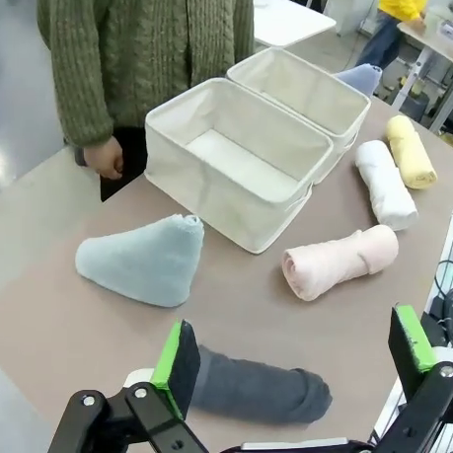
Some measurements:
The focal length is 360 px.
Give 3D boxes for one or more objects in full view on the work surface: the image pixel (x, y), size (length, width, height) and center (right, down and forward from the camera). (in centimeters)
1. dark gray rolled towel: [243, 390], [18.0, 7.6, 7.9], [4.0, 22.8, 44.4] cm
2. light blue folded towel: [156, 264], [19.1, 4.5, 20.2], [-13.4, 3.9, 46.7] cm
3. pink rolled towel: [312, 270], [21.3, 8.1, 7.9], [19.8, 6.6, 58.9] cm

